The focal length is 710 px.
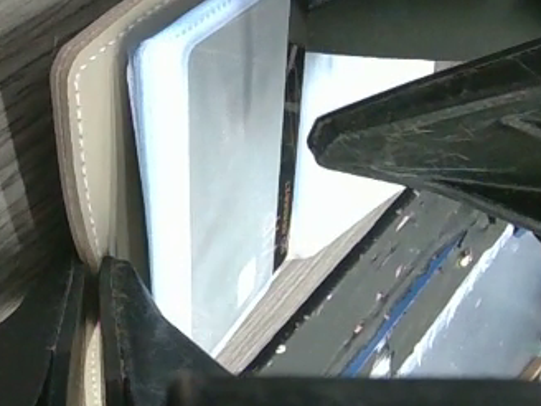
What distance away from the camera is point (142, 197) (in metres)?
0.146

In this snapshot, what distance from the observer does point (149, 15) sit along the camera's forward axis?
0.434 feet

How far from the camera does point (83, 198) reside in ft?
0.423

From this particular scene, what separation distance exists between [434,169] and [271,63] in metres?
0.042

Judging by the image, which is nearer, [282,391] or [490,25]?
[282,391]

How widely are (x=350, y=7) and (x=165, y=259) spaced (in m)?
0.073

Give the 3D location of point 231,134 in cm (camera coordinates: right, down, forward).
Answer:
(-0.9, -1.5, 15.8)

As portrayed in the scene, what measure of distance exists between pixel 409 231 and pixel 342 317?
5.6 centimetres

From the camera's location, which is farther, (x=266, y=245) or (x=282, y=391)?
(x=266, y=245)

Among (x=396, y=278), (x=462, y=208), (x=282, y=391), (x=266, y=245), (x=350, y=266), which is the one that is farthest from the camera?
(x=462, y=208)

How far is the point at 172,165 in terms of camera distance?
0.141 meters

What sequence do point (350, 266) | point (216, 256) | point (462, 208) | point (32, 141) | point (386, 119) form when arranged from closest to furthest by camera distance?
1. point (32, 141)
2. point (386, 119)
3. point (216, 256)
4. point (350, 266)
5. point (462, 208)

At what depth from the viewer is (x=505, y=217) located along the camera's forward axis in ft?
0.557

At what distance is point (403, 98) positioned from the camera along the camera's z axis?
15.0cm

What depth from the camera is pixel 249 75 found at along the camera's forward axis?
158 mm

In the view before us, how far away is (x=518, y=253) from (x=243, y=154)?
40.9 centimetres

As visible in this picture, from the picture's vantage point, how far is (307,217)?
0.213 metres

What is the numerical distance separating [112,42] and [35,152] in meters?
0.025

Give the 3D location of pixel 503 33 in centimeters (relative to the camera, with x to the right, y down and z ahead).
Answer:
(5.4, -4.1, 18.8)

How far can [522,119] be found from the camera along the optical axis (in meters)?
0.151

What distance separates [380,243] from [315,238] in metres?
0.087

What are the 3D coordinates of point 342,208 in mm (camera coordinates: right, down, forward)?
(21, 2, 232)

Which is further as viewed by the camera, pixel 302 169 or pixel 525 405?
pixel 302 169
